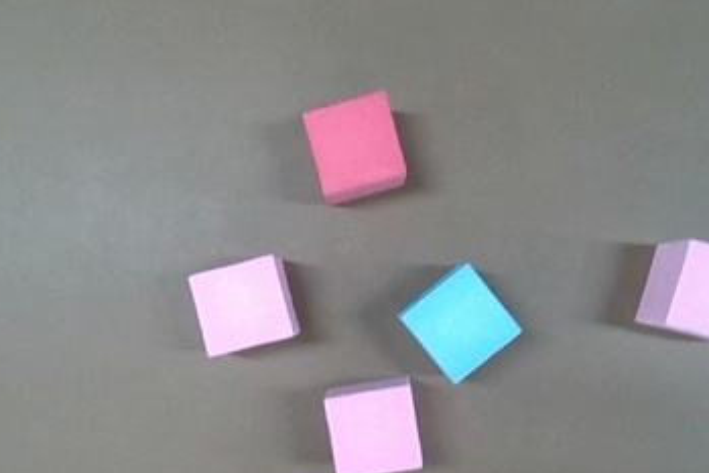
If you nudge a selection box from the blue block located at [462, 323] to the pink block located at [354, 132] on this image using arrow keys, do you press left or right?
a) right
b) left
b)
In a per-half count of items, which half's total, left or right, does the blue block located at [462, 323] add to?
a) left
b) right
b)
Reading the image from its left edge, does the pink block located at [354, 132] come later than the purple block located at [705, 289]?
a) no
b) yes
a)
